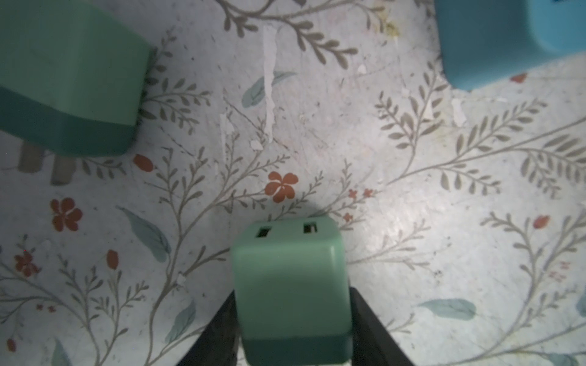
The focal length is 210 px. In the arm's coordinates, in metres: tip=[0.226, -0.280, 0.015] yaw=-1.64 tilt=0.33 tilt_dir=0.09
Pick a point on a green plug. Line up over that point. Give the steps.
Green plug: pixel (289, 275)
Spot straight below the gripper: (291, 301)
Gap right in the picture ≈ 0.000 m
Gap up in the picture ≈ 0.024 m
Picture right, in the arm's axes = (cos(yaw), sin(yaw)) = (cos(-1.64), sin(-1.64)) = (-0.069, -0.998)
Picture up, in the arm's axes = (-sin(yaw), cos(yaw)) = (0.998, -0.069)
Move = gap right × picture right + gap up × picture up = 0.000 × (-0.069, -0.998) + 0.024 × (0.998, -0.069) = (0.024, -0.002) m
Target = tip + move = (0.226, -0.280) + (0.024, -0.002) = (0.250, -0.282) m
Distance to move = √(0.024² + (-0.002)²) = 0.024 m
Lined up before the move (within 0.02 m)? 0.024 ≥ 0.02, so no
